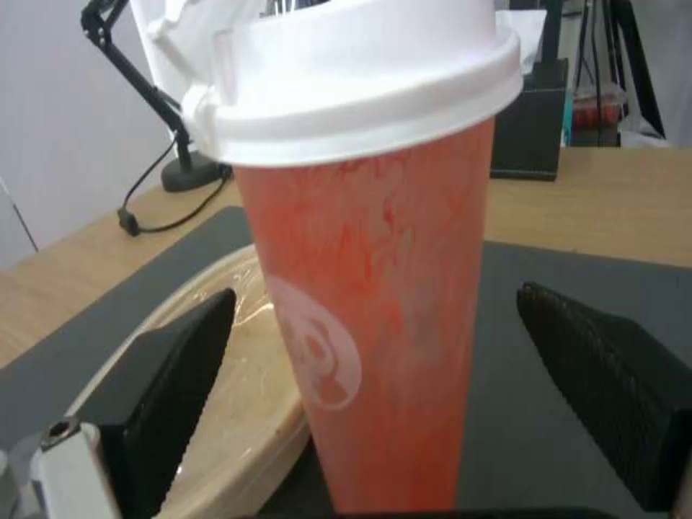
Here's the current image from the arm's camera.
depth reading for pixel (78,246) = 56 cm
pixel (78,246) distance from pixel (153,241) = 15 cm
point-to-point distance pixel (166,262)–pixel (235,122) = 45 cm
d(pixel (285,182), pixel (269,481)) = 16 cm
pixel (269,481) range from camera = 19 cm
farther object (pixel (285,182) | pixel (166,262)) = pixel (166,262)
